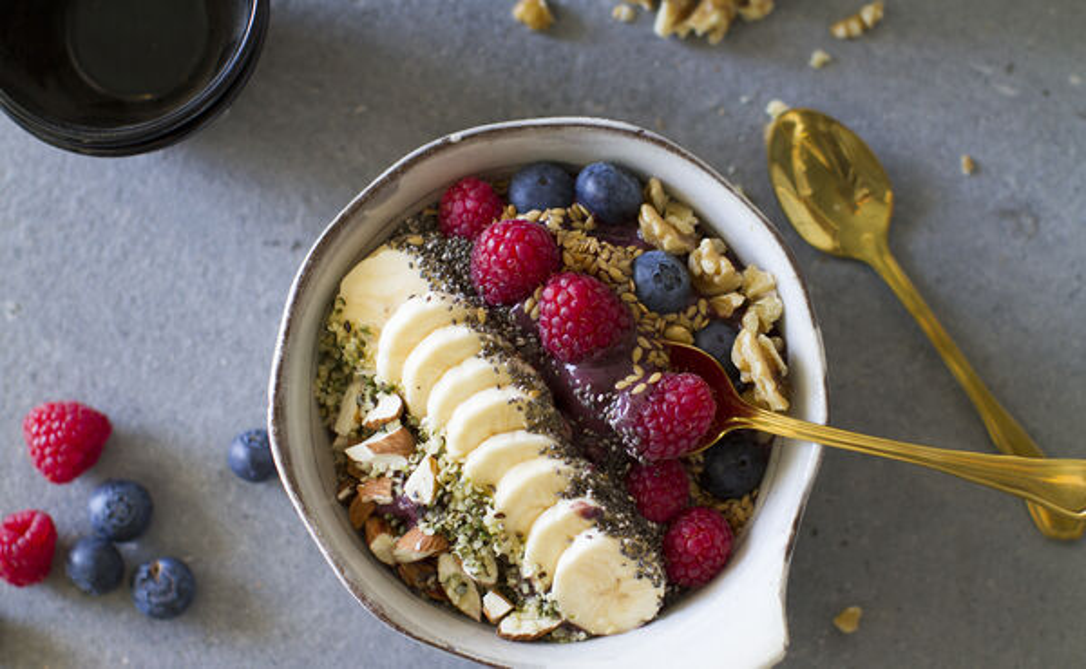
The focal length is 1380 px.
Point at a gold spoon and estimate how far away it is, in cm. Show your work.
Position in the image: (858, 232)
Edges: (782, 116), (1076, 536)
Apparent size = sqrt((1076 - 782)^2 + (536 - 116)^2) = 513 px
Real size ≈ 13.9 cm
Distance from the camera = focal length * real size / apparent size = 1380 * 13.9 / 513 = 37.4 cm
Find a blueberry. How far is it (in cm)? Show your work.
Position in the image: (609, 192)
Edges: (581, 170), (636, 214)
Apparent size = sqrt((636 - 581)^2 + (214 - 170)^2) = 70 px
Real size ≈ 1.7 cm
Distance from the camera = focal length * real size / apparent size = 1380 * 1.7 / 70 = 33.5 cm
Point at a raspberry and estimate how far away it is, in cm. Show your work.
Position in the image: (581, 317)
Edges: (540, 304), (627, 333)
Apparent size = sqrt((627 - 540)^2 + (333 - 304)^2) = 92 px
Real size ≈ 2.1 cm
Distance from the camera = focal length * real size / apparent size = 1380 * 2.1 / 92 = 31.5 cm
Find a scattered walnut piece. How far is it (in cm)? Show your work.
Position in the image: (761, 367)
Edges: (743, 328), (781, 409)
Apparent size = sqrt((781 - 743)^2 + (409 - 328)^2) = 89 px
Real size ≈ 2.2 cm
Distance from the camera = focal length * real size / apparent size = 1380 * 2.2 / 89 = 34.1 cm
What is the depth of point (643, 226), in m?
0.34
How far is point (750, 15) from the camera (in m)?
0.38
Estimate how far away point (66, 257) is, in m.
0.39
